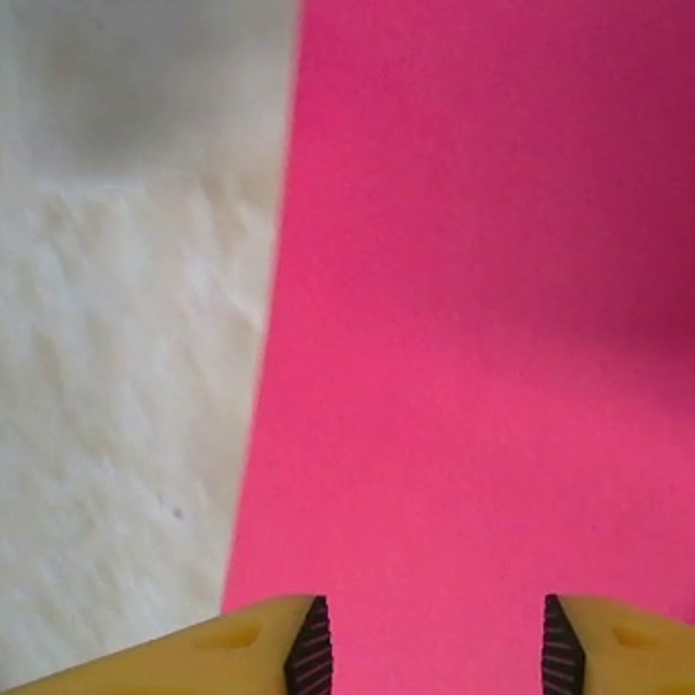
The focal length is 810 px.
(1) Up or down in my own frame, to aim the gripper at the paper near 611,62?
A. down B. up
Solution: B
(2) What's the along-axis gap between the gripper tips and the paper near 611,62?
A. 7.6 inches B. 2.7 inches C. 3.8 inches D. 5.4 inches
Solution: B
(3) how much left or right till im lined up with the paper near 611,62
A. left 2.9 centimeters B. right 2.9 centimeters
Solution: B
